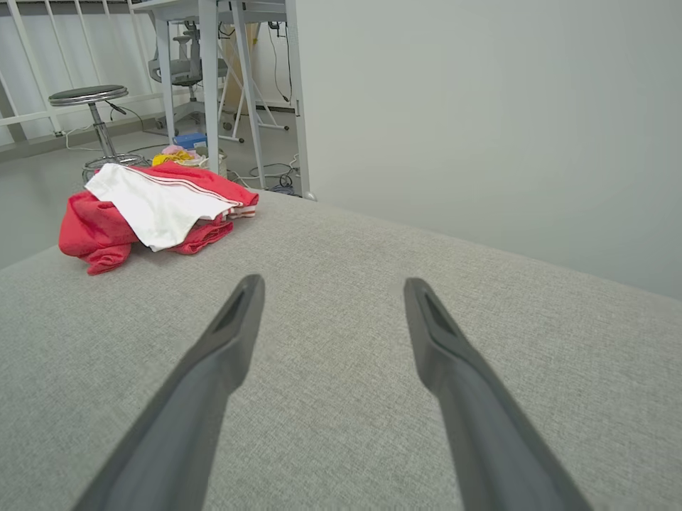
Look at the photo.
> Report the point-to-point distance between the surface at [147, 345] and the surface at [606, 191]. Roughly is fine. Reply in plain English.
distance from the surface at [147, 345] to the surface at [606, 191] is roughly 0.59 m
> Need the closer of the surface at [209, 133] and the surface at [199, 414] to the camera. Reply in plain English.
In this photo, of the surface at [209, 133] and the surface at [199, 414], the one closer to the camera is the surface at [199, 414].
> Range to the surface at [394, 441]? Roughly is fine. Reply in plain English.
Relative to the camera, the surface at [394, 441] sits at a depth of 0.20 m.
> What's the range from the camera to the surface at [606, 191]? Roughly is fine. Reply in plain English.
The depth of the surface at [606, 191] is 0.50 m.
